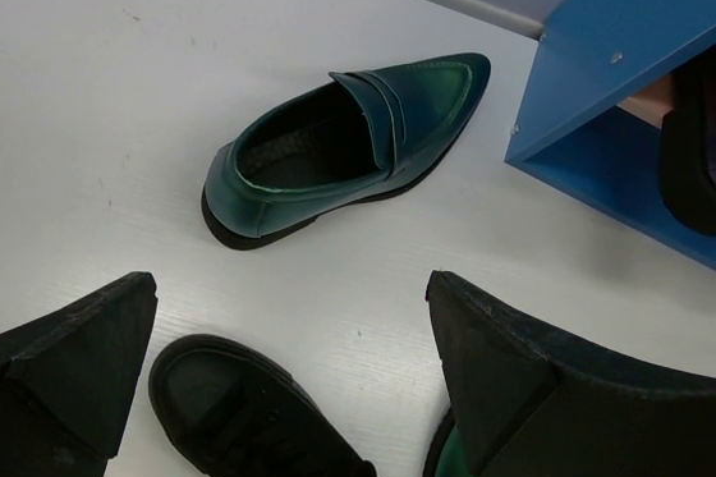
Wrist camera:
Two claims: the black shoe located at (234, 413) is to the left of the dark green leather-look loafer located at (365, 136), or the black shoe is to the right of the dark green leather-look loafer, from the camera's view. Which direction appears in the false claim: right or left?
Right
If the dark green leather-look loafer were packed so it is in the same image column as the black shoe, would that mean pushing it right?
No
